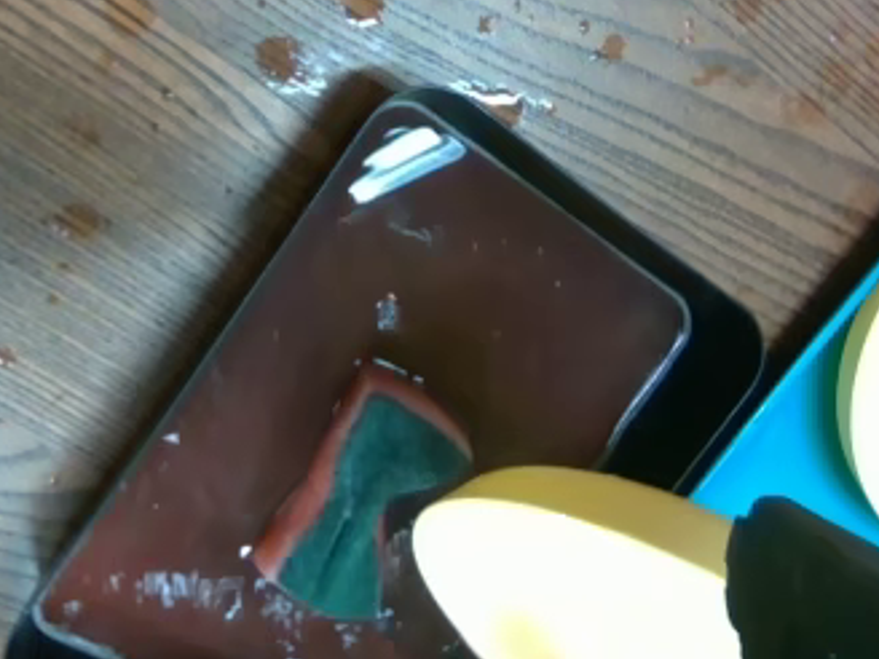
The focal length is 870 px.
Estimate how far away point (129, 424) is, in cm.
34.0
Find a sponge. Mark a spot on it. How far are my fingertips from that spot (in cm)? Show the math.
Where the fingertips would meet: pixel (303, 535), depth ≈ 9.5 cm
Sponge: pixel (363, 494), depth ≈ 33.2 cm
Ahead = object depth - fingertip depth = 33.2 - 9.5 = 23.7 cm
Right of the fingertips ≈ 2.0 cm
Down from the fingertips ≈ 6.8 cm
Total distance = √(ahead² + right² + down²) = √(23.7² + 2.0² + 6.8²) = 24.7 cm
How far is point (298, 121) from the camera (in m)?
0.325
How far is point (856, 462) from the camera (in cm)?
38.2
